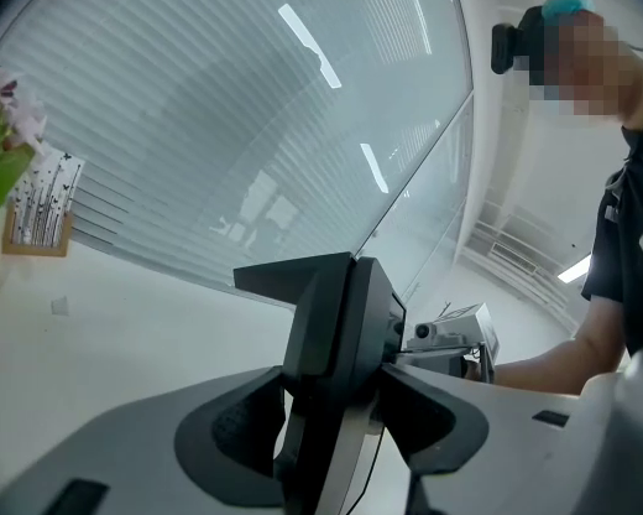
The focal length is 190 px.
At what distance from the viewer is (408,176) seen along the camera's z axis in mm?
750

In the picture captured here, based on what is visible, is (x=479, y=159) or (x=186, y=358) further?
(x=479, y=159)

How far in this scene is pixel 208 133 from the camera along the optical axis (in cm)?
29.2

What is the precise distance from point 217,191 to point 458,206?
1.917 meters

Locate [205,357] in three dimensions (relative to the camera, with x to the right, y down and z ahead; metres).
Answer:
(-0.191, 0.157, 0.253)

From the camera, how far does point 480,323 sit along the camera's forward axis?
15.3 cm

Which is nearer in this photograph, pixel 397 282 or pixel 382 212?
pixel 382 212

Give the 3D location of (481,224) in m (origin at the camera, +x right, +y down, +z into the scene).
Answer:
(2.842, -0.652, 2.685)

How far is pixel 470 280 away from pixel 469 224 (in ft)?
4.163

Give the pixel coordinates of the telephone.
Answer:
(334,329)

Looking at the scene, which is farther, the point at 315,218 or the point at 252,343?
the point at 315,218

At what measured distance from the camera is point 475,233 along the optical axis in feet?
9.501

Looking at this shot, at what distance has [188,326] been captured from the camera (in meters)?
0.274

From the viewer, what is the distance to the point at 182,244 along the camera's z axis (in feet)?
1.166

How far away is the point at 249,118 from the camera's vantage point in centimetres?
32.2

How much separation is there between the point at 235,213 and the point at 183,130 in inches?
7.81

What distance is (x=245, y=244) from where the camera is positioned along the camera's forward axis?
0.457 metres

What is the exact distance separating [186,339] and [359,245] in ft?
2.167
